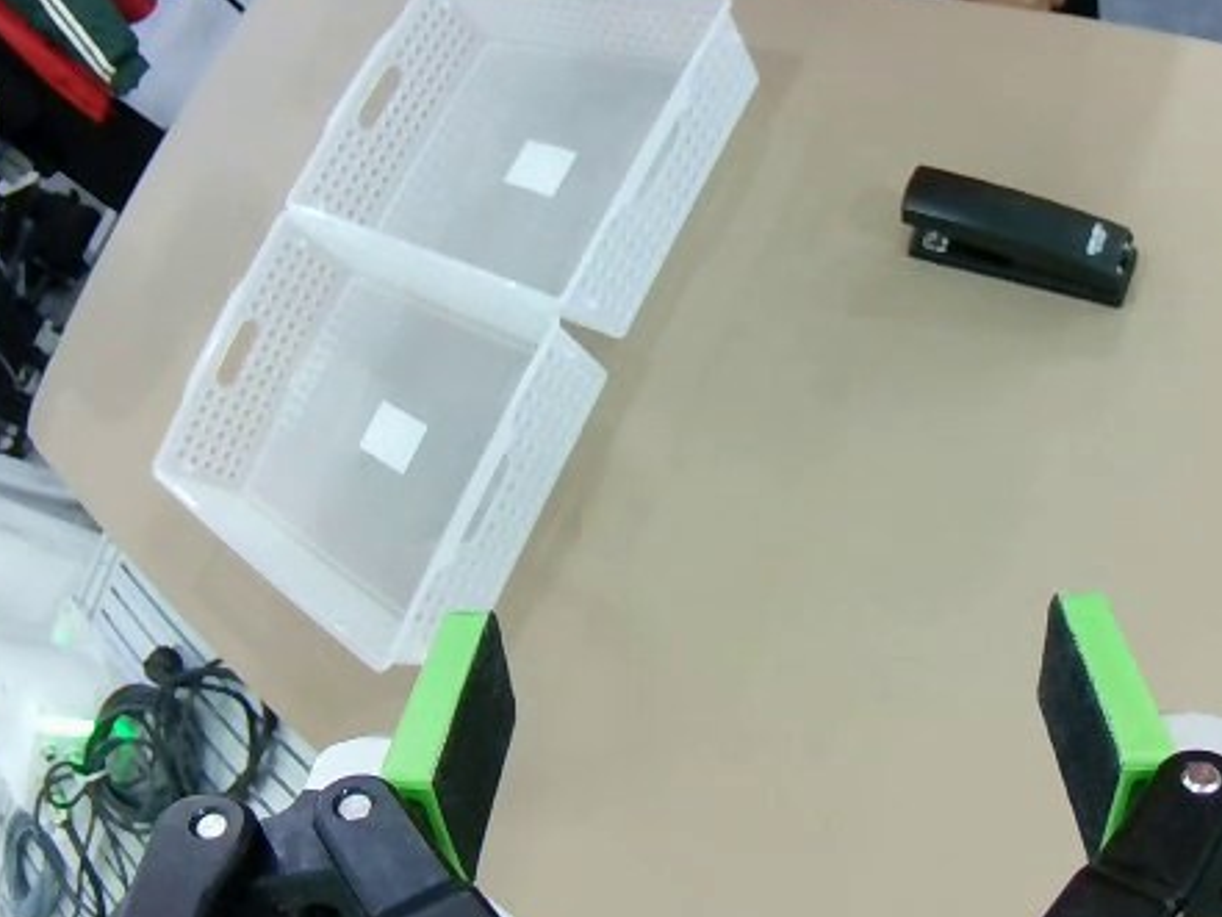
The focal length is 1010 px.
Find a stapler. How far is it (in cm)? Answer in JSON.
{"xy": [1015, 234], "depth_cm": 46.8}
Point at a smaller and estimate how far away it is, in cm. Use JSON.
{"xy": [702, 73], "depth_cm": 56.3}
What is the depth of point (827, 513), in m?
0.501
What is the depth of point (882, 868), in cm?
42.0
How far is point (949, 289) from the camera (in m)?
0.522
